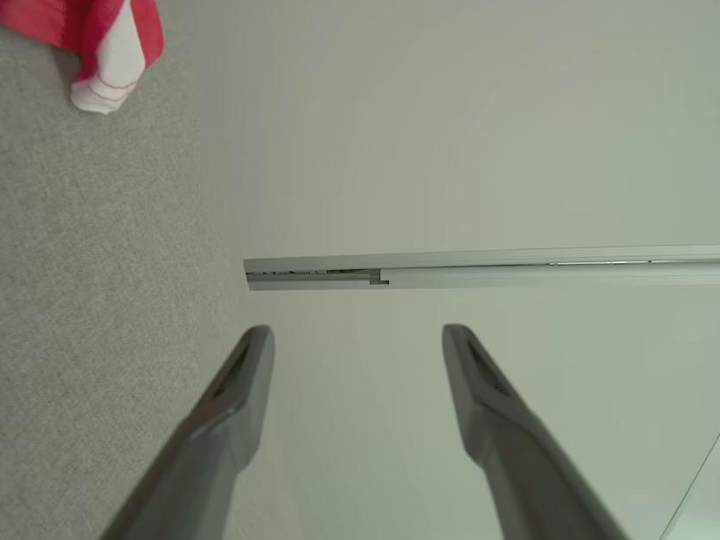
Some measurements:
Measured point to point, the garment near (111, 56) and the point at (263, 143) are 52.6 cm apart.
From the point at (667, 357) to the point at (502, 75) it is 63.5 cm.
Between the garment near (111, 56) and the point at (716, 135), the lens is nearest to the garment near (111, 56).
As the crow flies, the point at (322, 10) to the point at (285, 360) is 59.3 cm.
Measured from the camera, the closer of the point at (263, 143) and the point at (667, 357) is the point at (263, 143).
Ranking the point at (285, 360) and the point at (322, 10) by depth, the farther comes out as the point at (285, 360).
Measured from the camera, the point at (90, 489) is 16.8 cm away.
